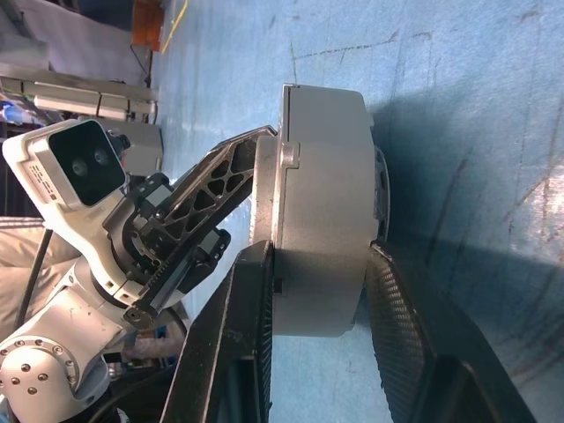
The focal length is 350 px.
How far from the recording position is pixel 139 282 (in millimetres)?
184

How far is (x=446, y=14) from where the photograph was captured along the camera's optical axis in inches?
4.62

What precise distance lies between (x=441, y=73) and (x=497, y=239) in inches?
2.31

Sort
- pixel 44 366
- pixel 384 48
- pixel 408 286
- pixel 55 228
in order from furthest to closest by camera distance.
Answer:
1. pixel 44 366
2. pixel 55 228
3. pixel 384 48
4. pixel 408 286

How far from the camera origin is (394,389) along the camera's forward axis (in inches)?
2.89

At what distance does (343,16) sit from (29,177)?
0.565 ft

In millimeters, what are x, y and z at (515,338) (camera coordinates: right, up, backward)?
(63, -34, -93)

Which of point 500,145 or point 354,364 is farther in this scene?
point 354,364

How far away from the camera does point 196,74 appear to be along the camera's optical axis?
0.509 metres

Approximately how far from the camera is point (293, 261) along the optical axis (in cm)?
9.2

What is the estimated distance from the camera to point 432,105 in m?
0.122

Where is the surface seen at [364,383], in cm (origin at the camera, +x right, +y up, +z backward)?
(3.7, -7.5, -15.1)

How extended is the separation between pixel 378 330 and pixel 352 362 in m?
0.087

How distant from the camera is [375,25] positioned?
151mm

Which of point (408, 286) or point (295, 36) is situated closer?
point (408, 286)

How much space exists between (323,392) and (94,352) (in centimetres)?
14.1

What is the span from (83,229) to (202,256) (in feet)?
0.200

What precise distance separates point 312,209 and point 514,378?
7.1 cm

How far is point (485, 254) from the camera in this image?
101mm

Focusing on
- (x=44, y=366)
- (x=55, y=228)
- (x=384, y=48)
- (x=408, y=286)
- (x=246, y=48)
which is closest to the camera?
(x=408, y=286)

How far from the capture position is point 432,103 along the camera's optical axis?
0.122 metres

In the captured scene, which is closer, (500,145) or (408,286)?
(408,286)

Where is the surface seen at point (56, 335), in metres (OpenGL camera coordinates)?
(-0.136, -0.076, -0.211)
